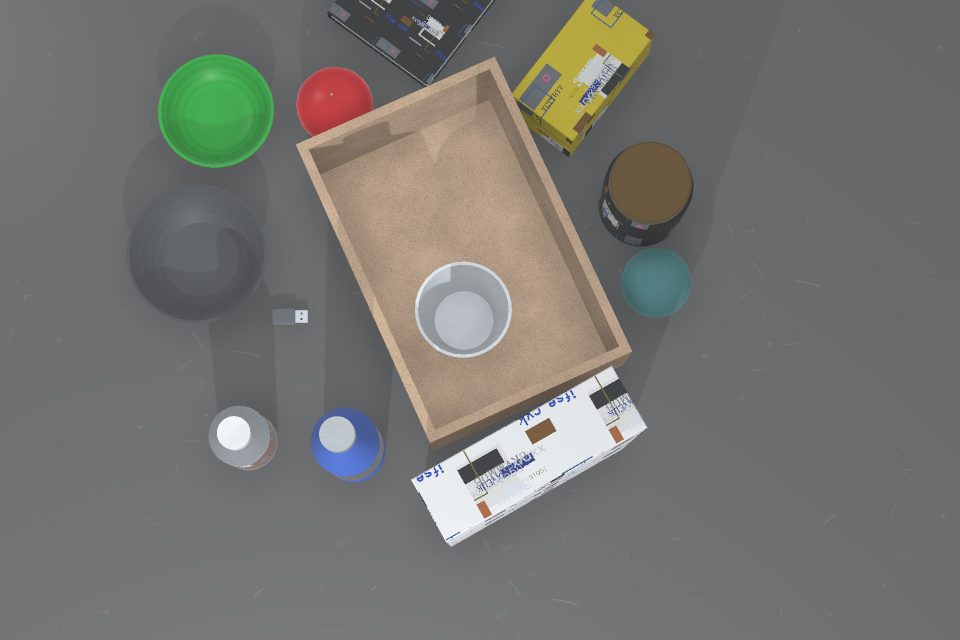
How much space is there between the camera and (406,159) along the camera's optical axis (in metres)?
1.91

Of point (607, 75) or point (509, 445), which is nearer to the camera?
point (509, 445)

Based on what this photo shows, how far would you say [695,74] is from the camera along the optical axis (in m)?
1.93

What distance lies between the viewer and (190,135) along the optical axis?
191.2 centimetres

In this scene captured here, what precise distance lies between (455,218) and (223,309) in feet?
0.79

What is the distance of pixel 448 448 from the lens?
1.88 meters

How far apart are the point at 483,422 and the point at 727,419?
0.808 ft

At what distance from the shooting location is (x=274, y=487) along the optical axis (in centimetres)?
187.4

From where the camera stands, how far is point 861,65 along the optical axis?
1927 mm

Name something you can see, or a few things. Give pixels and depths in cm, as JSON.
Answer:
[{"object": "bowl", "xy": [215, 110], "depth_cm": 191.7}, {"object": "jar", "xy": [645, 193], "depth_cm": 178.8}]

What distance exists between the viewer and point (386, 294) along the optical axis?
6.217 ft

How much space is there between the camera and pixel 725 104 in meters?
1.92

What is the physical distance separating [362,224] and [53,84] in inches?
13.20

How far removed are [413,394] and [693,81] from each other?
0.43 m

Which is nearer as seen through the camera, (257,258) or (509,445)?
(509,445)

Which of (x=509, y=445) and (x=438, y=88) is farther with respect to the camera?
(x=438, y=88)

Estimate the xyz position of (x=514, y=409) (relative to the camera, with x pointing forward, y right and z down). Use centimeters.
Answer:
(182.1, 3.2, 8.3)

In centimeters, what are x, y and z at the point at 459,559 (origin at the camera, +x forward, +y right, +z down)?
(186.5, -2.0, 22.8)
